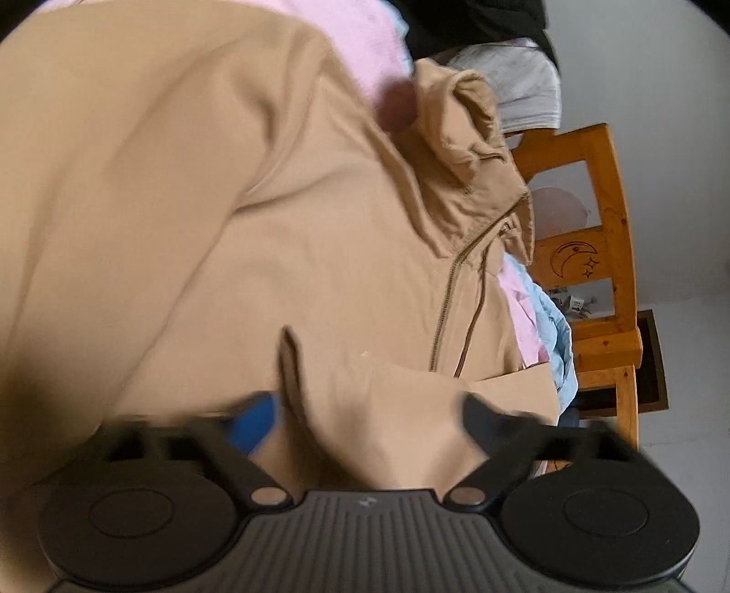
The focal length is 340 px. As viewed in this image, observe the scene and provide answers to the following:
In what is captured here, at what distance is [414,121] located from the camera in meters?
0.249

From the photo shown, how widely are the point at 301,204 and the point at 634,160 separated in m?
2.334

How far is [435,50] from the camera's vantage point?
54.0 cm

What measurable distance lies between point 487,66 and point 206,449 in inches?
32.81

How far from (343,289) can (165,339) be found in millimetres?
107

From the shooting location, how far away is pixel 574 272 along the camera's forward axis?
1.811 feet

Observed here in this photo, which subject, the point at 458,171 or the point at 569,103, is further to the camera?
the point at 569,103

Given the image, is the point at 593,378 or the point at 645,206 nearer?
the point at 593,378

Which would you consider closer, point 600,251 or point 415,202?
point 415,202

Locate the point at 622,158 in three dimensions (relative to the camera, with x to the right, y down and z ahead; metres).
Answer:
(1.588, -0.993, 1.499)

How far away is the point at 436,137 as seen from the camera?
23.3 centimetres

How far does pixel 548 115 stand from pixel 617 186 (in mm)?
405

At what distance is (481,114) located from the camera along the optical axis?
0.831 feet

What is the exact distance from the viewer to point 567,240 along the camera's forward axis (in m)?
0.507

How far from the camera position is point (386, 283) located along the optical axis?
23.0 cm

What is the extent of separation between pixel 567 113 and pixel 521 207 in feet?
5.718

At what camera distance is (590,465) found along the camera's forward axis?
61 millimetres

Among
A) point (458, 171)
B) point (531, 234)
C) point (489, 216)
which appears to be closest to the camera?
point (458, 171)

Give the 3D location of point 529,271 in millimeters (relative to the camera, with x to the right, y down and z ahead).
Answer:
(301, -85, 584)

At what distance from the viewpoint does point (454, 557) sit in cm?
4.3

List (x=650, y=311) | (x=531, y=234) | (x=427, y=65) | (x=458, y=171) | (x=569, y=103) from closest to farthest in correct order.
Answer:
(x=427, y=65) → (x=458, y=171) → (x=531, y=234) → (x=569, y=103) → (x=650, y=311)

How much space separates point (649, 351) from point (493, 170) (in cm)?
269.3

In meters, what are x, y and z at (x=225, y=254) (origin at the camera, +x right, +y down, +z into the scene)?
(-0.060, -0.026, 0.132)
